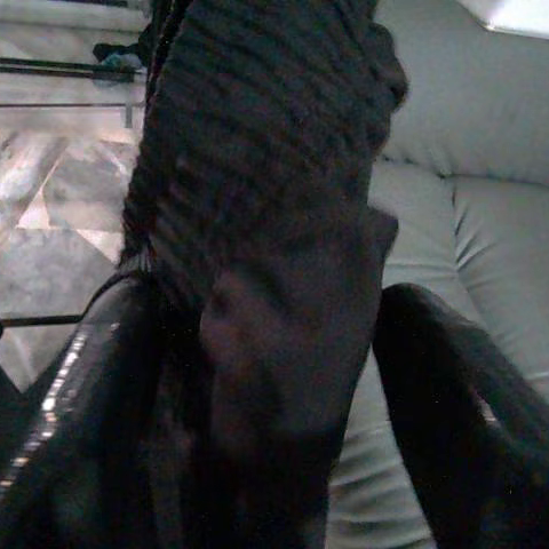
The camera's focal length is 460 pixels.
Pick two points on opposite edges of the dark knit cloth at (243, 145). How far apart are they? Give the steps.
Actual span ≈ 4.9 cm
Edges: (144, 125), (368, 171)
Apparent span = √((368 − 144)² + (171 − 125)²) = 229 px
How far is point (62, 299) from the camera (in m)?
0.88
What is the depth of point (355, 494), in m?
0.37
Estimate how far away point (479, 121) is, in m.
0.55
